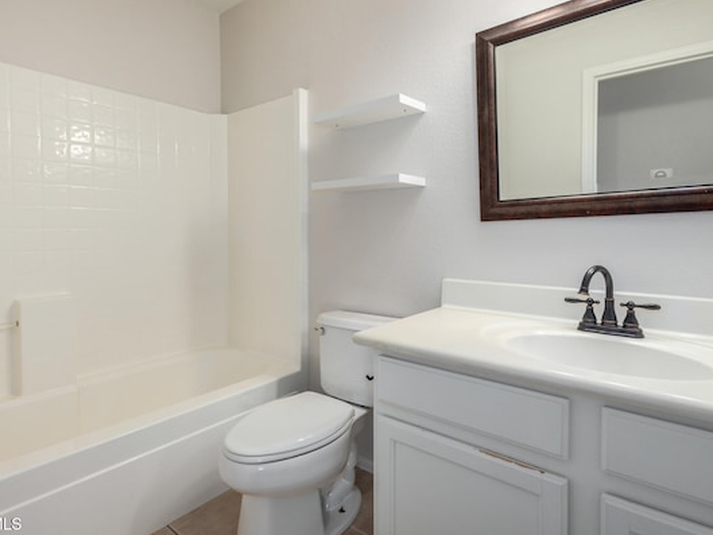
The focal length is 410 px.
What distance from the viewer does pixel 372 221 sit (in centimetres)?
183

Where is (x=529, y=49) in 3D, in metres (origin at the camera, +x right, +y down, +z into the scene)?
(0.57, -0.73, 1.37)

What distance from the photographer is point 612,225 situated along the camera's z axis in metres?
1.24

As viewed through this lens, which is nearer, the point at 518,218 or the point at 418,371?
the point at 418,371

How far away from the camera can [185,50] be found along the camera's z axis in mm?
2401

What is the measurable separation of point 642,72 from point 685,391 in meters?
0.93

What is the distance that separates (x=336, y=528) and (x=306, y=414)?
45 centimetres

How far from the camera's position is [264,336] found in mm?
2299

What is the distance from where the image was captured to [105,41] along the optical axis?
208 centimetres

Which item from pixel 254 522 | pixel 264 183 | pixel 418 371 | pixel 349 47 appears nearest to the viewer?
pixel 418 371

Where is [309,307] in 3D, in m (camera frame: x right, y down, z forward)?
(-0.24, 0.21, 2.13)

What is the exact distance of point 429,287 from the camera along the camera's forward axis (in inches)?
65.2

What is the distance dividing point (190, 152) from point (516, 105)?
179 cm

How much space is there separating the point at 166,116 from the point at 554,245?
81.1 inches

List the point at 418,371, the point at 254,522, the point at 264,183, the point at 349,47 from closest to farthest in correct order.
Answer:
the point at 418,371, the point at 254,522, the point at 349,47, the point at 264,183

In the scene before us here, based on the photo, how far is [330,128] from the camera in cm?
196

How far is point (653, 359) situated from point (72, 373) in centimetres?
224

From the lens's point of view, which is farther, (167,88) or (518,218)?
(167,88)

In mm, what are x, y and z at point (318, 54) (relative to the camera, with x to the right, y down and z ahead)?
(-184, -1041, 2010)

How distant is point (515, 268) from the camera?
1429 mm

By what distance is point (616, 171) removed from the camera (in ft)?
4.00

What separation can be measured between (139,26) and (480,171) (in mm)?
1994
